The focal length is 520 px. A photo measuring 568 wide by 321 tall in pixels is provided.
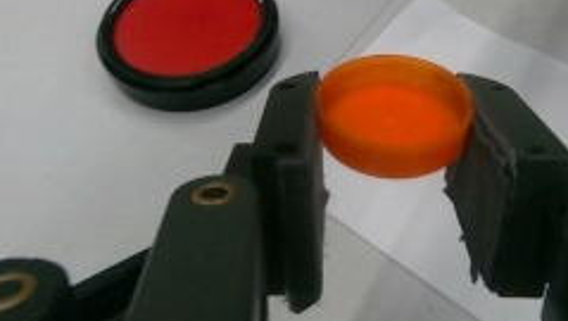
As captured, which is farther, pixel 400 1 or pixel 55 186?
pixel 400 1

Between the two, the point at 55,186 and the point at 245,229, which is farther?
the point at 55,186

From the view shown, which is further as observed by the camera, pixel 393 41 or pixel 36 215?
pixel 393 41

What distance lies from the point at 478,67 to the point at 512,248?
5.24 inches

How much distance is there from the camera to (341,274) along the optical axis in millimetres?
155

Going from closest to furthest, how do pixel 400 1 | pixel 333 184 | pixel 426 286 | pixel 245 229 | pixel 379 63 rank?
pixel 245 229, pixel 379 63, pixel 426 286, pixel 333 184, pixel 400 1

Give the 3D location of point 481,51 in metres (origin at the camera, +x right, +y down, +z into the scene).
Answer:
(0.078, -0.043, 0.197)

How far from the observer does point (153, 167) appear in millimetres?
184

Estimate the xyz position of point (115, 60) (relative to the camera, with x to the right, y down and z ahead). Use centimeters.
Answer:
(-6.0, -3.6, 19.6)

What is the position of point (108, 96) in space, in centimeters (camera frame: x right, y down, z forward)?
(-6.5, -2.4, 20.5)

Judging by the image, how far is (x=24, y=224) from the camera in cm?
17.8

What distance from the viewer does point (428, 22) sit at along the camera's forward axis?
0.21 metres

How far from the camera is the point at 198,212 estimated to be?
0.236ft

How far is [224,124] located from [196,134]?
0.035ft

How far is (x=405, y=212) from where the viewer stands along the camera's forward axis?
0.16 metres

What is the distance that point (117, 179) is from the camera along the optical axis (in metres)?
0.18

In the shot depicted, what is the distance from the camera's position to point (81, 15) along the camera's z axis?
0.23 m

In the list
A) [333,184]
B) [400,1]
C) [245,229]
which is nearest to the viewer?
[245,229]

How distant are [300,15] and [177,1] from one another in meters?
0.05

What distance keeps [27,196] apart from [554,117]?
18.5cm

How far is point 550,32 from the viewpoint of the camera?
0.650ft

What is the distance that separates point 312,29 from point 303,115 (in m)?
0.14

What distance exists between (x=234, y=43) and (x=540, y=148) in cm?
14.1
